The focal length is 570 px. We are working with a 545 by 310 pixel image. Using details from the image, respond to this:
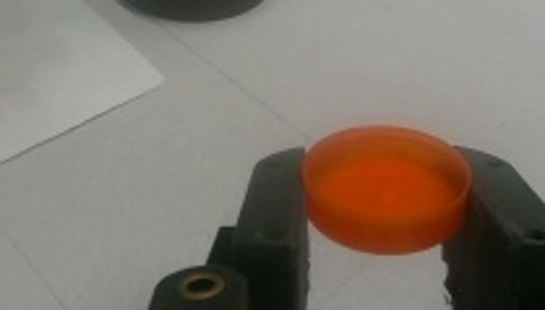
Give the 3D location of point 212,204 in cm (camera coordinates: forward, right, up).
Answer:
(17.6, -1.8, -1.5)

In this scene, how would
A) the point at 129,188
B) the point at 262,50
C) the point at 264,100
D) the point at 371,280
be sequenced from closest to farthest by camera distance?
the point at 371,280
the point at 129,188
the point at 264,100
the point at 262,50

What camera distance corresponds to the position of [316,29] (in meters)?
0.240

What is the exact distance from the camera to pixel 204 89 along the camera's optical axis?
21.2 centimetres

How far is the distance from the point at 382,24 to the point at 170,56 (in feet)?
0.298

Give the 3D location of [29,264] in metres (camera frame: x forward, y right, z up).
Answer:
(0.160, -0.065, -0.030)

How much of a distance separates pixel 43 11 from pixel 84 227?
0.115 metres

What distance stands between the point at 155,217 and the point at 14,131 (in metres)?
0.061

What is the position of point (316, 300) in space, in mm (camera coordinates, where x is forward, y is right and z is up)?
(153, 12, -40)

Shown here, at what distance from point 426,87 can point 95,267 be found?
13.5 cm

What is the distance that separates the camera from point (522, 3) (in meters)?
0.261

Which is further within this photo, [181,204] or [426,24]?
[426,24]

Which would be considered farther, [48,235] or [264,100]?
[264,100]

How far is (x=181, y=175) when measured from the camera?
183 mm

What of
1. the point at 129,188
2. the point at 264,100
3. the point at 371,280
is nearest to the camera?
the point at 371,280

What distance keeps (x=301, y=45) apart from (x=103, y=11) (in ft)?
0.274

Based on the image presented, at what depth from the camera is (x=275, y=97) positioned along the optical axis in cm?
21.0

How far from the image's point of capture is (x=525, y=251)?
0.221 ft

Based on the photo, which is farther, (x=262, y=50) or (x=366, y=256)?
(x=262, y=50)

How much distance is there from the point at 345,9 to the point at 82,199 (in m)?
0.141

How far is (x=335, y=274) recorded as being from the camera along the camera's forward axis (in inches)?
6.25

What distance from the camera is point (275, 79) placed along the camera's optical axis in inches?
8.55

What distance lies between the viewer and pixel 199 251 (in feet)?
0.537
